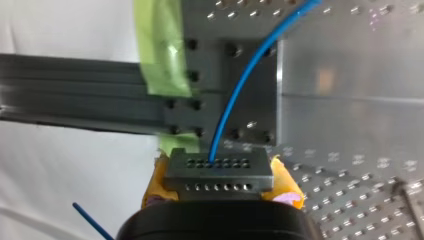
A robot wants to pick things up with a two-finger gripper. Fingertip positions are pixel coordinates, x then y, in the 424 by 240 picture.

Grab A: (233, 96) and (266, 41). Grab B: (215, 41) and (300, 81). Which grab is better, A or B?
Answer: A

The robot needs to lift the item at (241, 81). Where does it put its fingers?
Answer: [[232, 98], [284, 17]]

